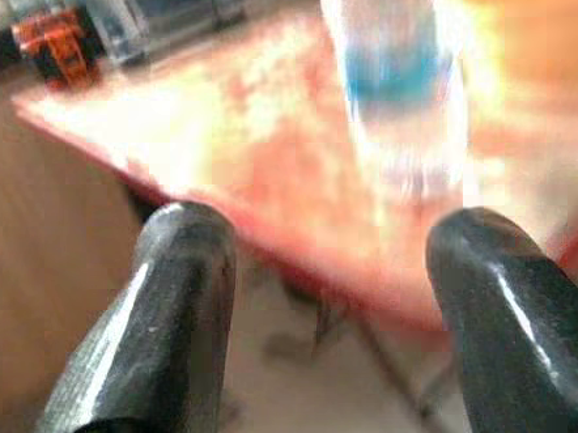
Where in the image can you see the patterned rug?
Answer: This image doesn't seem to have a patterned rug in it.
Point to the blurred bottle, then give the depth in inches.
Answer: <390, 35>, 8.6 inches
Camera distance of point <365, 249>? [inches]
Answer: 9.0 inches or so.
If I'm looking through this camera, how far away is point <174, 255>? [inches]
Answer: Roughly 3.1 inches.
